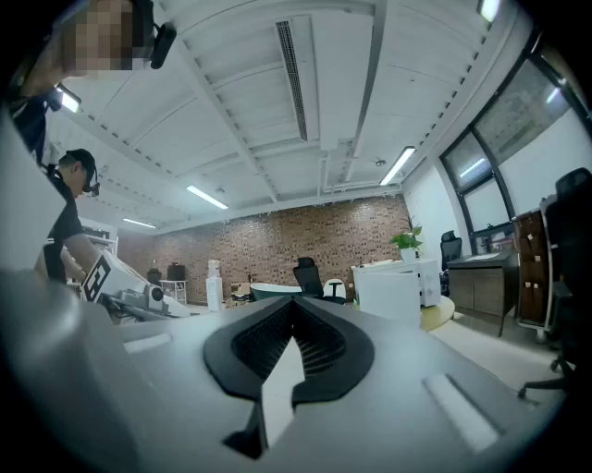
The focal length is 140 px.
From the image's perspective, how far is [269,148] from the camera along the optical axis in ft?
6.852

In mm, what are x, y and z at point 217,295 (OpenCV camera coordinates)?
(-1931, 1523, 3017)

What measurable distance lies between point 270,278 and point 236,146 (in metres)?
2.848

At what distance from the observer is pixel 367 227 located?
3.230 meters

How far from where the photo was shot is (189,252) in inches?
148.87

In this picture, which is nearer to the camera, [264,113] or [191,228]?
[264,113]

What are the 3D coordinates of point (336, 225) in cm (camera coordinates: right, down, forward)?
(98.0, -18.7, 335.1)

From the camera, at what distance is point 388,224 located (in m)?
3.167

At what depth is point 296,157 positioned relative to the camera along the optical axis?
7.899 ft

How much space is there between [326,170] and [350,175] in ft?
2.375

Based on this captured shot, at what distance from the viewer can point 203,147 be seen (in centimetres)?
175.8

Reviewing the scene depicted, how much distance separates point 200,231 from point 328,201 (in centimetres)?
391.6

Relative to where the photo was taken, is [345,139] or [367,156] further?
[367,156]

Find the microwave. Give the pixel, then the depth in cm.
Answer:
(400, 291), 46.4 cm

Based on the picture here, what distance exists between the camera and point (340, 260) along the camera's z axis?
316.4 centimetres

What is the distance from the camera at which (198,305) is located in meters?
3.334

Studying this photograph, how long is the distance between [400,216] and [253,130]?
3.779 metres

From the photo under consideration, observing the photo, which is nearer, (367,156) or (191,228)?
(367,156)
